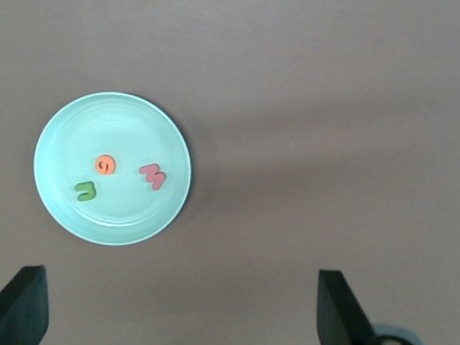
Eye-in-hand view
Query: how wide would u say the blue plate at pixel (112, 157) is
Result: 198 mm
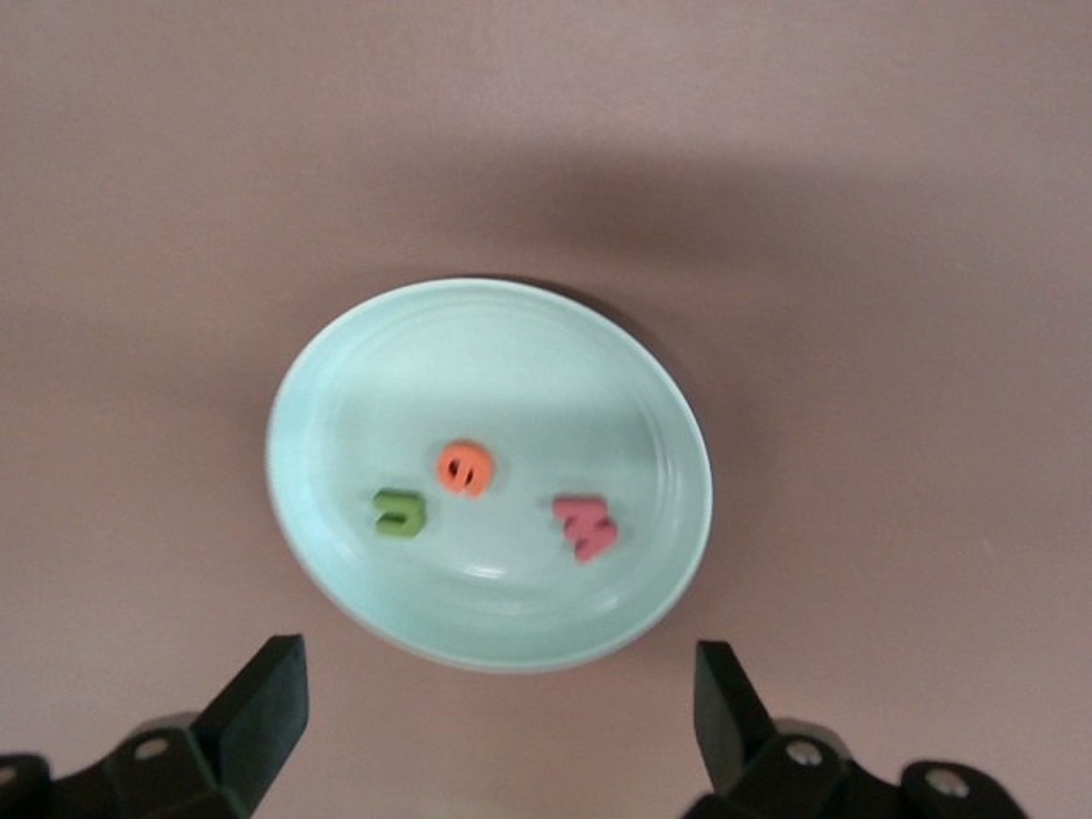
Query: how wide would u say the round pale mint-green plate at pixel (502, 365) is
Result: 197 mm
